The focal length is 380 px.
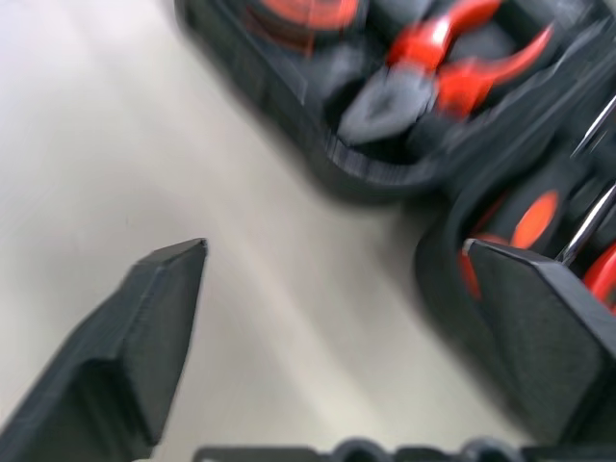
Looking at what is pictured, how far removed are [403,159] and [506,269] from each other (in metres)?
0.069

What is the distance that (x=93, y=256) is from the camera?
0.113 metres

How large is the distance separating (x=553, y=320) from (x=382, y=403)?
0.221 feet

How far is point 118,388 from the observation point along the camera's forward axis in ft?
0.198

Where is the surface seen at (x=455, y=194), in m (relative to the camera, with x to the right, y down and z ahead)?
(0.056, -0.014, 0.142)

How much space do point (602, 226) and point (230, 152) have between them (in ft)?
0.518

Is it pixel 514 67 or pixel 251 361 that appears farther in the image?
pixel 514 67

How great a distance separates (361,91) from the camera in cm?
14.3

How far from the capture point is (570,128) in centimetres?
17.5

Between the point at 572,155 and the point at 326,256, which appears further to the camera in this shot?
the point at 572,155

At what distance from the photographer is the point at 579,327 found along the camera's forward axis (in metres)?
0.063

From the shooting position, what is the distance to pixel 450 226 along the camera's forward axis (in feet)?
0.437

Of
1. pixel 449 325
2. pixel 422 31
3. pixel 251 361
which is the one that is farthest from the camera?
pixel 422 31

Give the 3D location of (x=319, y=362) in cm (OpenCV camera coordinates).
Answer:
(0.4, 4.1, 11.9)

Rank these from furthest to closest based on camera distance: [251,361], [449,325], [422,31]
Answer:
[422,31], [449,325], [251,361]

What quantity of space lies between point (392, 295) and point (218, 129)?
0.088 metres

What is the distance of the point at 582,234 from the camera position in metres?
0.153

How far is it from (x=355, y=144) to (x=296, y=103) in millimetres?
25

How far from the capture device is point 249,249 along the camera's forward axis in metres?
0.126

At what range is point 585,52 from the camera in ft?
0.601

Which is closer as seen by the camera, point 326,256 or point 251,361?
point 251,361

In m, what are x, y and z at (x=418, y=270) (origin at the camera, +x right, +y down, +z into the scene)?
(0.040, 0.014, 0.136)

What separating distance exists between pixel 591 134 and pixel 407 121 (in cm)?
10.0
